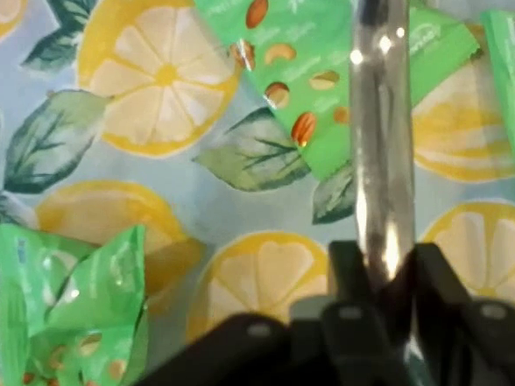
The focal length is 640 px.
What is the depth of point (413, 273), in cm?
16.0
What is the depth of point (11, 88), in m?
0.296
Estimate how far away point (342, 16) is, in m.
0.264
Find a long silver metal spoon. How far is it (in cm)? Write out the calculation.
Position in the image: (383, 115)
Edges: (354, 164), (413, 162)
Apparent size = √((413 − 354)² + (164 − 162)²) = 59 px
True size ≈ 1.5 cm
Distance from the camera = focal length × true size ÷ apparent size = 640 × 1.5 ÷ 59 = 16.3 cm
